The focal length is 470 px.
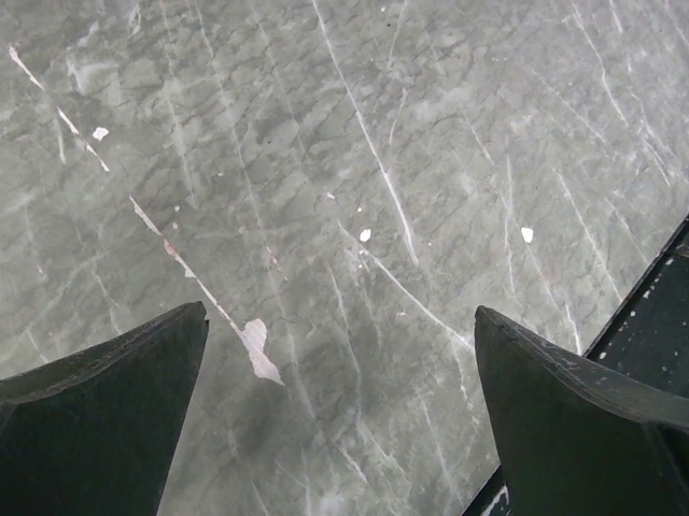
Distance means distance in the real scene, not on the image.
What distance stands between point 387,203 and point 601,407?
20.0cm

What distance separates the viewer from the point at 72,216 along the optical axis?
8.46 inches

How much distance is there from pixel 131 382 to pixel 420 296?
0.171 m

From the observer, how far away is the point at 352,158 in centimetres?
26.8

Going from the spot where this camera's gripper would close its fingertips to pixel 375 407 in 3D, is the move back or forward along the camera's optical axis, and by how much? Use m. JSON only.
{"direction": "forward", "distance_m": 0.072}

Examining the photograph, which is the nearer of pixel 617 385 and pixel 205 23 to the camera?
pixel 617 385

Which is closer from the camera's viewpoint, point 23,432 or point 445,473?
point 23,432

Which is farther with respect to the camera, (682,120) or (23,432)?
(682,120)

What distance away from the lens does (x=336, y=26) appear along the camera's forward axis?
30.0cm

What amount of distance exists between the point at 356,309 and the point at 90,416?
0.159 metres

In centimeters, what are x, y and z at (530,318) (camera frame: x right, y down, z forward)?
(10.7, 3.5, 26.3)

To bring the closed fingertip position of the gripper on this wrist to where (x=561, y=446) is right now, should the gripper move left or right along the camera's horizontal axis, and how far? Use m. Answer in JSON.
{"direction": "right", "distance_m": 0.042}

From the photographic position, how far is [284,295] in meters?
0.229

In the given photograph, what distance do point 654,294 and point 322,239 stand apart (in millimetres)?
222

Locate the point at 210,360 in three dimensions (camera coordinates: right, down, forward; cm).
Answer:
(-6.0, 4.6, 20.9)

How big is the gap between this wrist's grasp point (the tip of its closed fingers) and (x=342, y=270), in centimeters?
9.4

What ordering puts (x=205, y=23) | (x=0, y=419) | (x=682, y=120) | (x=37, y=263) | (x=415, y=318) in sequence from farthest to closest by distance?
(x=682, y=120) > (x=205, y=23) > (x=415, y=318) > (x=37, y=263) > (x=0, y=419)

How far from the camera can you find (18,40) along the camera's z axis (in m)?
0.237

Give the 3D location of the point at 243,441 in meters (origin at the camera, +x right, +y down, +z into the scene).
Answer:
(-0.043, 0.080, 0.202)

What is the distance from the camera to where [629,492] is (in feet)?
0.209

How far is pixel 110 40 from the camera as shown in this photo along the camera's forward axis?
251 millimetres

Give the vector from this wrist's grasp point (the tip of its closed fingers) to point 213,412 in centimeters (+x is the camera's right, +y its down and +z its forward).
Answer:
(-5.5, 4.9, 5.3)

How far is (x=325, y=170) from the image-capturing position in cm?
26.0

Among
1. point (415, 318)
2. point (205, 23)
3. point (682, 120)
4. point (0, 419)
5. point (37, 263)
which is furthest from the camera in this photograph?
point (682, 120)

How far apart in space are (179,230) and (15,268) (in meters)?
0.068

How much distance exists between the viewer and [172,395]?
0.124 m

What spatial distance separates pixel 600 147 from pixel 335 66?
20.0 centimetres
